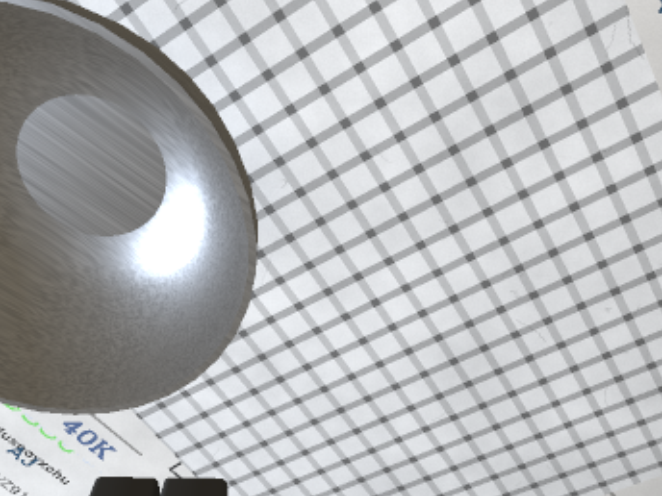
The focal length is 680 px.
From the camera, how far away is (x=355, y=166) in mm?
305

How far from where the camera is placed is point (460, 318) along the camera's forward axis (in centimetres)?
34.0

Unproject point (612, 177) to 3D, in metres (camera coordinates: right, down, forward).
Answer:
(0.125, -0.031, 0.302)

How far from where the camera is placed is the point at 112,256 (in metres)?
0.33

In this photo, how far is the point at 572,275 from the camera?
326mm

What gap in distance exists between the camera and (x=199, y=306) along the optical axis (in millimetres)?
301

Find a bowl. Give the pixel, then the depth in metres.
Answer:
(24, 198), 0.316 metres

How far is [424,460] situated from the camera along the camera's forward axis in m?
0.39

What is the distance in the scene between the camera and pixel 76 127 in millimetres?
300

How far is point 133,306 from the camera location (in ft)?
1.05
